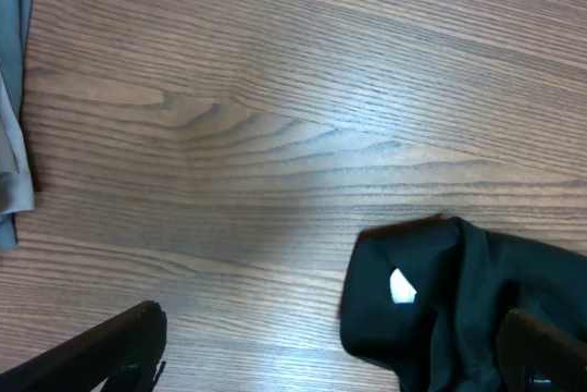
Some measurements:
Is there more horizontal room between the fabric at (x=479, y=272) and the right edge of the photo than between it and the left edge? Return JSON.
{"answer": "no"}
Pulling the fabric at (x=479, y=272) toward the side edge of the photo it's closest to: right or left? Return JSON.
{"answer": "right"}
